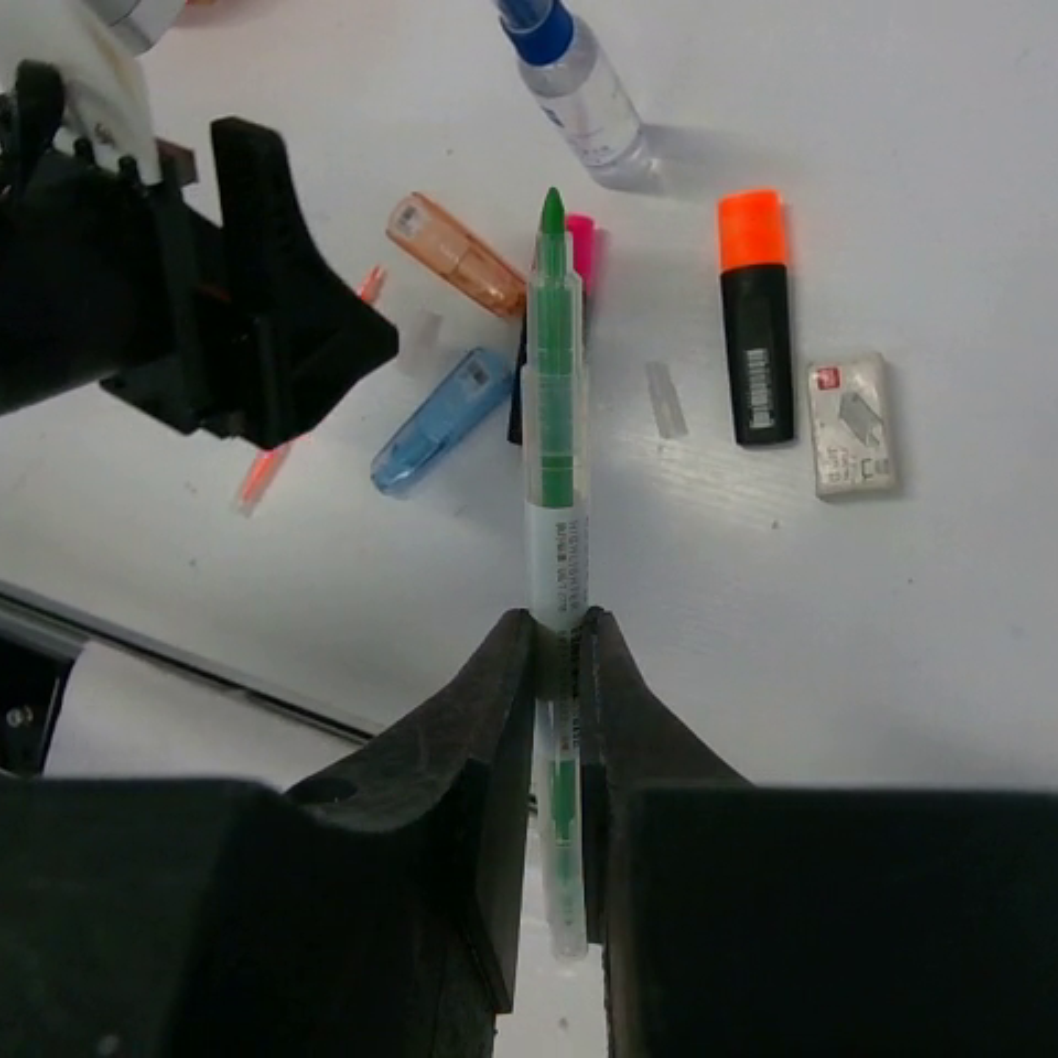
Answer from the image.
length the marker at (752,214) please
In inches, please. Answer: That's around 4.1 inches.
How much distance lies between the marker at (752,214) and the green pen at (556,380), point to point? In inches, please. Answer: Roughly 10.4 inches in a straight line.
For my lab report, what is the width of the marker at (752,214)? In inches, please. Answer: About 1.0 inches.
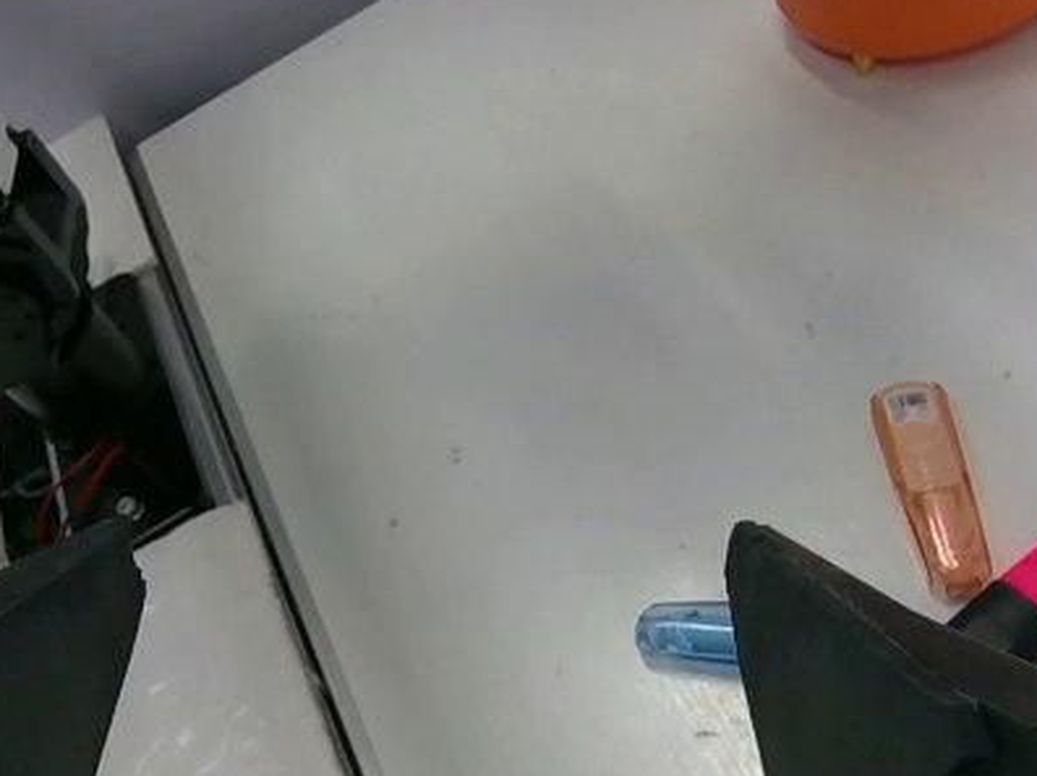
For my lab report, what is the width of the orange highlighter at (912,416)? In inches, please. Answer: About 0.9 inches.
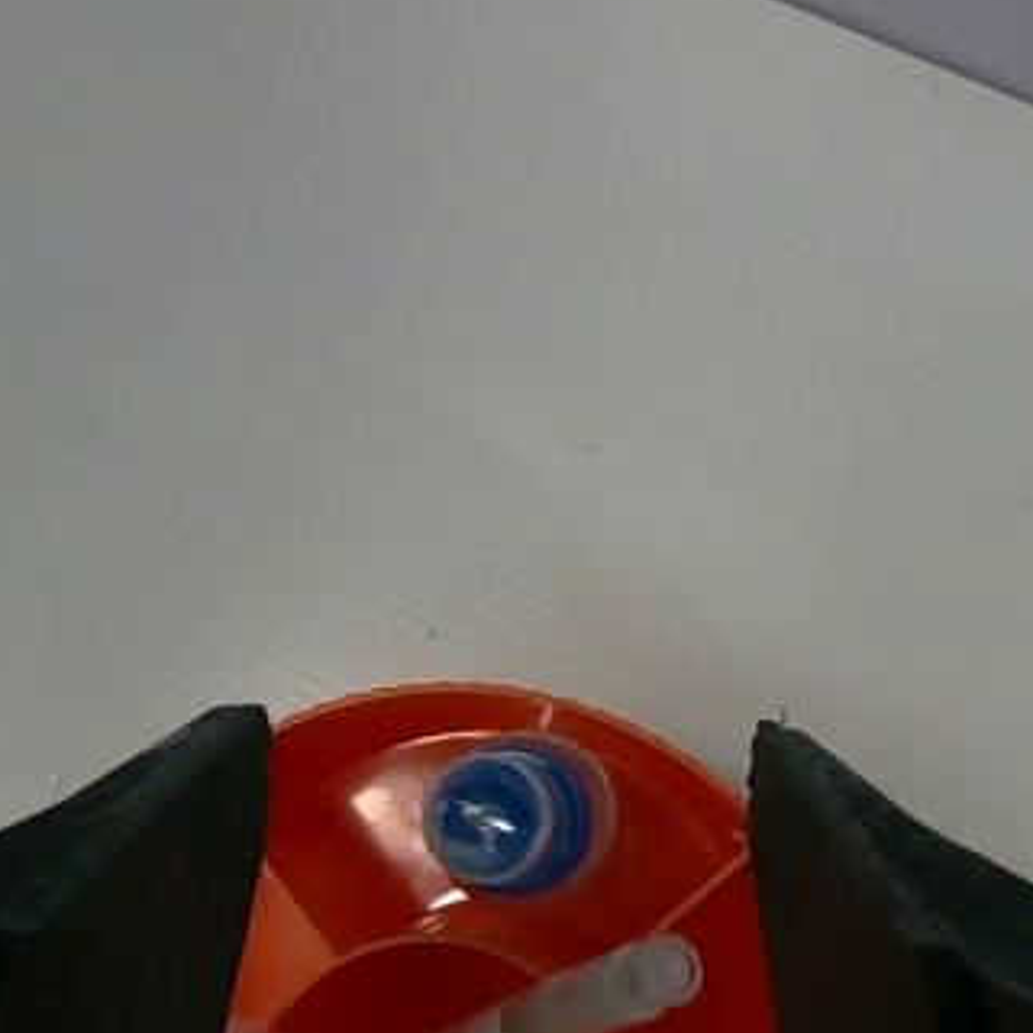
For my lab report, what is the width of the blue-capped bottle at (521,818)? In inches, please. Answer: About 1.0 inches.
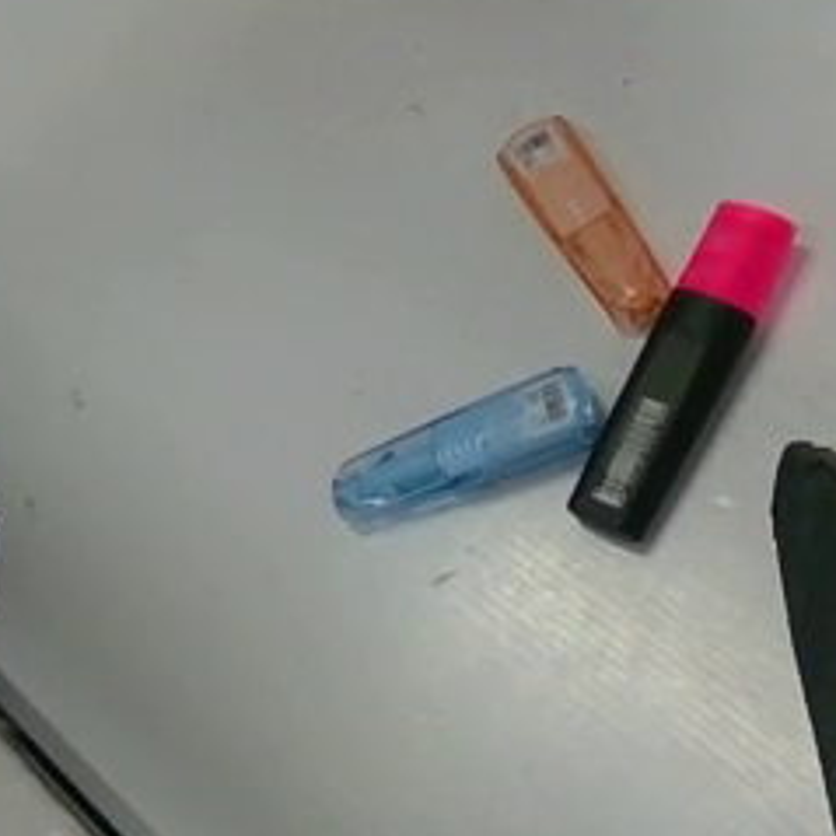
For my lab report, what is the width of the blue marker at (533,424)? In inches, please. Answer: About 1.0 inches.
